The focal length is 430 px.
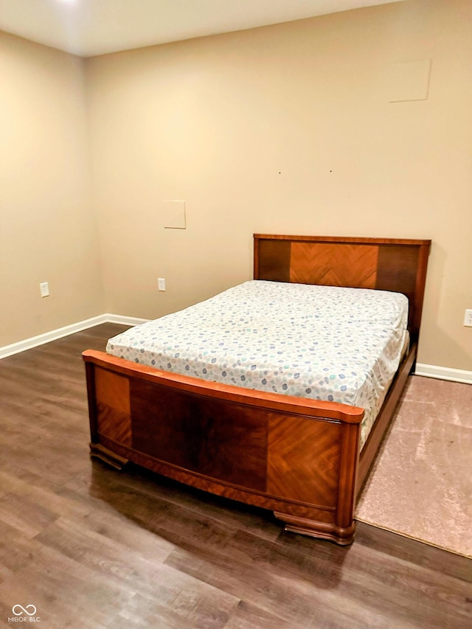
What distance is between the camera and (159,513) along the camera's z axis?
1700mm

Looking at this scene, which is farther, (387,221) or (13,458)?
(387,221)

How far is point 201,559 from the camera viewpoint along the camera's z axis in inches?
58.2

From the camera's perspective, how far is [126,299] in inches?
165

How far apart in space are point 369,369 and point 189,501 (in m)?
0.90

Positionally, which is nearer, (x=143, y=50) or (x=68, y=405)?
(x=68, y=405)

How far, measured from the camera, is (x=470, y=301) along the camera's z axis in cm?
280

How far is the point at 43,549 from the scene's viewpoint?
5.00ft

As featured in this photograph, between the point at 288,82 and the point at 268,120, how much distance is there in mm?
280

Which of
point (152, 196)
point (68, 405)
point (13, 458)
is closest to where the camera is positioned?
point (13, 458)

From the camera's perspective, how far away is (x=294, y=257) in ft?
10.6

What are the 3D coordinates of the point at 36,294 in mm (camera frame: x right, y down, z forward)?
(-1680, -168, 3617)

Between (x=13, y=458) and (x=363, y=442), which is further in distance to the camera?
(x=13, y=458)

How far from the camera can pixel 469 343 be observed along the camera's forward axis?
286 cm

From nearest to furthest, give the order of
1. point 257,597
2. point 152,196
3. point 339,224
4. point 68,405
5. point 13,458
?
point 257,597, point 13,458, point 68,405, point 339,224, point 152,196

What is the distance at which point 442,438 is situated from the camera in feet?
7.25

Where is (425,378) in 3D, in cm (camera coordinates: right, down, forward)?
(132, 44, 298)

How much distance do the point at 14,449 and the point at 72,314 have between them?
202cm

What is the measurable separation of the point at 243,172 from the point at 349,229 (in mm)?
938

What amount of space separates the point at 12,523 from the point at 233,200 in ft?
8.59

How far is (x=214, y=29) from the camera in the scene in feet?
10.1

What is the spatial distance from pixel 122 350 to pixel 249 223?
1.84 m

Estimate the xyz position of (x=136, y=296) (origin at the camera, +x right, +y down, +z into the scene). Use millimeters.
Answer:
(-962, -170, 4137)
